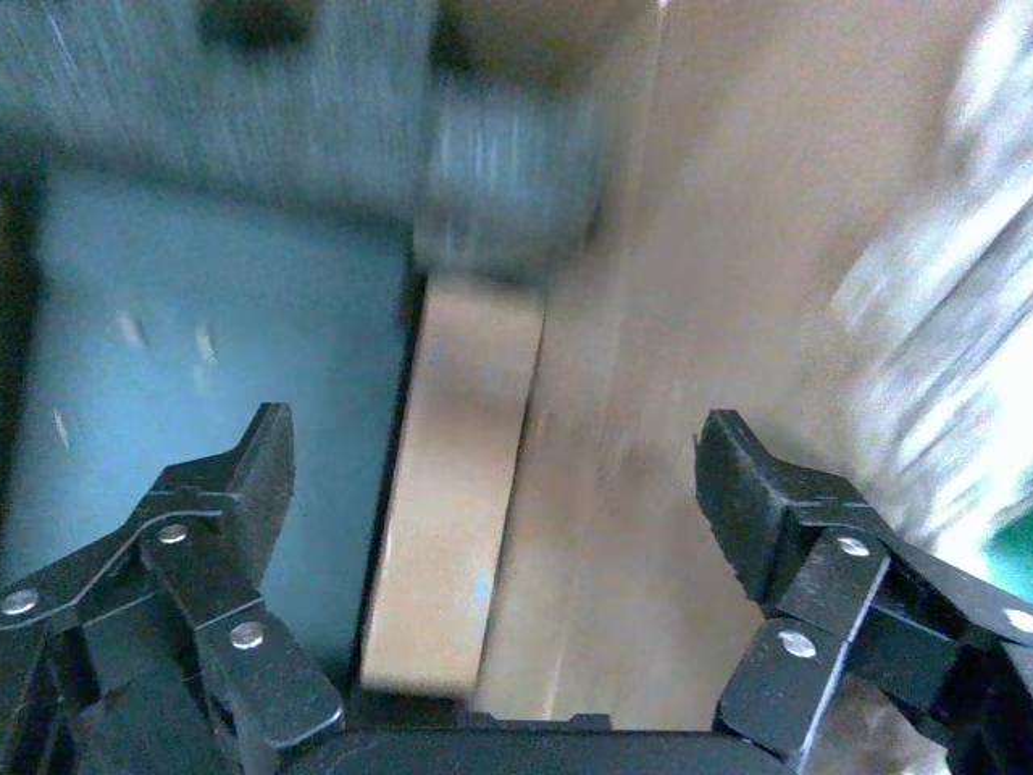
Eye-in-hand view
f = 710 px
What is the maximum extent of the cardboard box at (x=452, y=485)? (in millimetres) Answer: Probably 188 millimetres.
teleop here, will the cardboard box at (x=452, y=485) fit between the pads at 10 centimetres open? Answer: Yes.
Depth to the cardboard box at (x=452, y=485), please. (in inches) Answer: 12.3 inches from the camera.
